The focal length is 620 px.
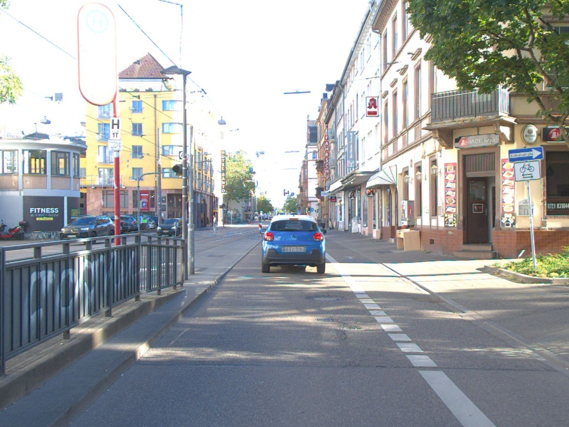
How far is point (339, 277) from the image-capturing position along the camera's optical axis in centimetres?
1562

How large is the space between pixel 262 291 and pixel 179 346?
566 cm

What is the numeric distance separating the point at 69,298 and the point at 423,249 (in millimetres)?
19897

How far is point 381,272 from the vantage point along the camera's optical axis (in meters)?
16.9

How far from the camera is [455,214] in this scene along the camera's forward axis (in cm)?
2107

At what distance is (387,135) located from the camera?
34457mm

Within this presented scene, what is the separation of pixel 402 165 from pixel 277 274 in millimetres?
14867

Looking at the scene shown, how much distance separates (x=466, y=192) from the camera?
20985mm

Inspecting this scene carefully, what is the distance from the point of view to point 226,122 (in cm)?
2599

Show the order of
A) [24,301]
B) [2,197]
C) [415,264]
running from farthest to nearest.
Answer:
[2,197]
[415,264]
[24,301]

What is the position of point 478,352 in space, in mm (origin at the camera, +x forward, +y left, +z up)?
(7200, -2275, -1544)

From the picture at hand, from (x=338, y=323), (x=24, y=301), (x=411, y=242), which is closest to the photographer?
(x=24, y=301)

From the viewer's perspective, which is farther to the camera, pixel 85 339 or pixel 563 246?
pixel 563 246

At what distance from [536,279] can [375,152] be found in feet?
82.7

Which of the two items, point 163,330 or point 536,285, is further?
point 536,285

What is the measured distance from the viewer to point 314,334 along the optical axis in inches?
323

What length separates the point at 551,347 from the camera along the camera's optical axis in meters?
7.44

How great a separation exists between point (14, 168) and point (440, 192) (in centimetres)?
3262

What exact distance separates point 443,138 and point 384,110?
1457 centimetres

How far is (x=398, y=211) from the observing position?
99.5 ft

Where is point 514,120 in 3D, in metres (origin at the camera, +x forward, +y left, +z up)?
(19.35, -7.24, 2.79)

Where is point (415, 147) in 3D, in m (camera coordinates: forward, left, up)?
(26.02, -5.53, 2.67)

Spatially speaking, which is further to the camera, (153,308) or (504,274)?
(504,274)
